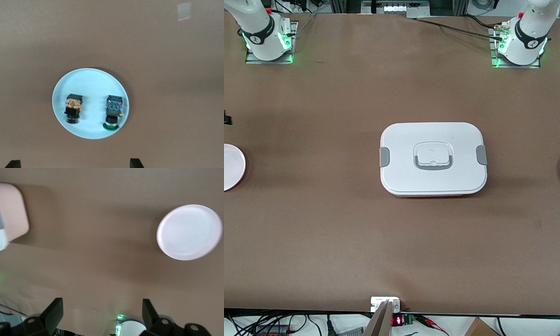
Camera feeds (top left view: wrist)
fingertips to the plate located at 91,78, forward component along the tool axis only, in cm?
27.3
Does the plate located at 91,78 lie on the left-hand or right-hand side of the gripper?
right
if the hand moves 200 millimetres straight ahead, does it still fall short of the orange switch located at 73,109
Yep
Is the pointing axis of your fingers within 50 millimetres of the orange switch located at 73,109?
Yep
